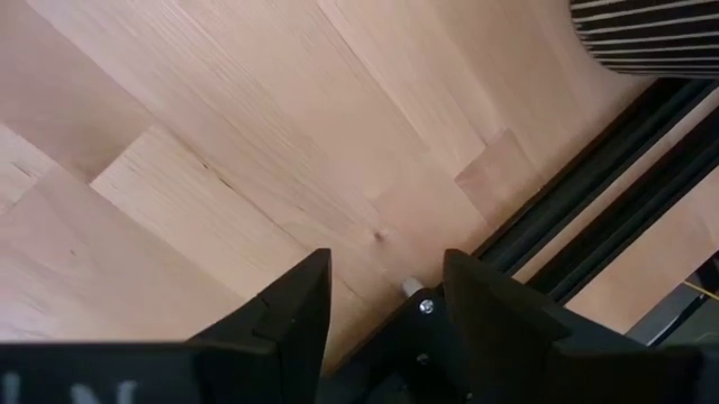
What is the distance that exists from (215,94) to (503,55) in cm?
15.4

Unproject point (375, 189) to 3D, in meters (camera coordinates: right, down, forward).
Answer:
(0.009, -0.007, 0.202)

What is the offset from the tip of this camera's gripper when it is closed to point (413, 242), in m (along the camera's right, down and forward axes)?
(0.023, 0.006, 0.109)

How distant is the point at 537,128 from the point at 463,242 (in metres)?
0.083

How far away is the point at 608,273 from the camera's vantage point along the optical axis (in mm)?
265

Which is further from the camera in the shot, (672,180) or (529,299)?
(672,180)

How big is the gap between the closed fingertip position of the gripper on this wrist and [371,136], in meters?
0.100

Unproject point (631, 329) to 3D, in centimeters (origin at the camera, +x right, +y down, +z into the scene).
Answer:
(22.4, 10.5, 29.2)

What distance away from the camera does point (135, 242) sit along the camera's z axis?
0.179 metres

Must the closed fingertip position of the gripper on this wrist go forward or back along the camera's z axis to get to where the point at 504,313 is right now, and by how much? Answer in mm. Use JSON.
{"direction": "back", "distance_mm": 38}

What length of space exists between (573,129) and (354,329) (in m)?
0.185

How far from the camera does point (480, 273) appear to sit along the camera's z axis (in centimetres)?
8.5

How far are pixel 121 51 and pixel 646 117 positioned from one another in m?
0.284

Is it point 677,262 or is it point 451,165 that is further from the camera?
point 677,262

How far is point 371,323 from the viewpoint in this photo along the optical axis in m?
0.227

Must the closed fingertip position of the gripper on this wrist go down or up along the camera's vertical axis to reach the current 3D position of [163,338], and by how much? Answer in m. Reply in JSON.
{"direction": "down", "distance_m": 0.057}

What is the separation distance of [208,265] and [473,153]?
0.530 ft

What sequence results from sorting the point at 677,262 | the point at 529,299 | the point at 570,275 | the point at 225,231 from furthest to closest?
the point at 677,262 → the point at 570,275 → the point at 225,231 → the point at 529,299

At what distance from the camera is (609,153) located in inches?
8.55

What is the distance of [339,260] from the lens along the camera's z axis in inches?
8.26

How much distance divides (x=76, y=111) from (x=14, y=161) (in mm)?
35

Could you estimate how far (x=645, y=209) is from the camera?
231 mm

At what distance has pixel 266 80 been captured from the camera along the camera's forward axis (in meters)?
0.172

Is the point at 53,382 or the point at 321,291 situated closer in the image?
the point at 53,382

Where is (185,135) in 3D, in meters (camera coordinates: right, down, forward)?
(-0.083, -0.032, 0.171)

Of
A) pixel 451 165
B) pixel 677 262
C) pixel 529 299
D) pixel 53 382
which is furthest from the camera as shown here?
pixel 677 262

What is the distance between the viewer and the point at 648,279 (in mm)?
279
